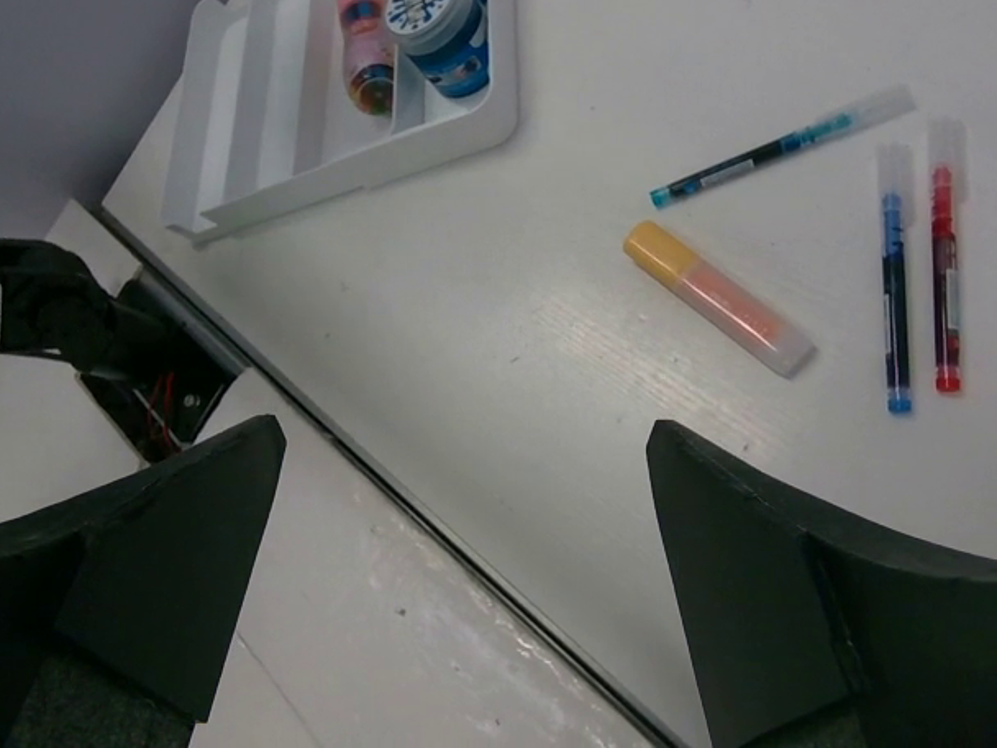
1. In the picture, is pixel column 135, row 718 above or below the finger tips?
below
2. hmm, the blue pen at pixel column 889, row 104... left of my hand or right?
right
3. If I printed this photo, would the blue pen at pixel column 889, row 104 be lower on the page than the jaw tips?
no
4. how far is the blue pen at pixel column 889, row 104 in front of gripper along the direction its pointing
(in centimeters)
24.2
